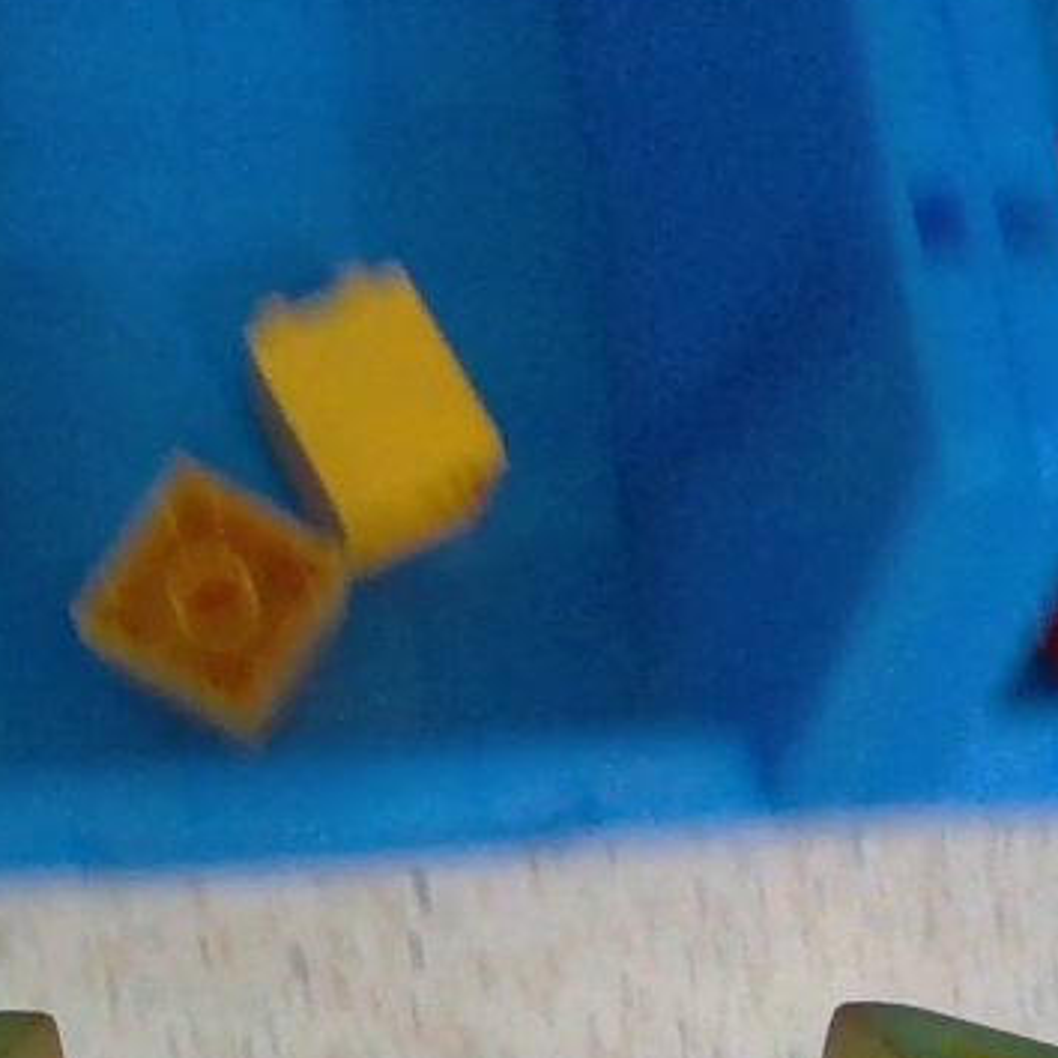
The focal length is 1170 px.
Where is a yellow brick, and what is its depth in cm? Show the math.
Location: (378, 425)
Edge pixels: (318, 301), (437, 539)
Size in the image = √((437 − 318)² + (539 − 301)²) = 266 px
True size ≈ 4.8 cm
Depth = focal length × true size / size in the image = 1170 × 4.8 / 266 = 21.1 cm
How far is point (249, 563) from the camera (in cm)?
18.7
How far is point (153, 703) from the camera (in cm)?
22.2
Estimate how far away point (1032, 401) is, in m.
0.127
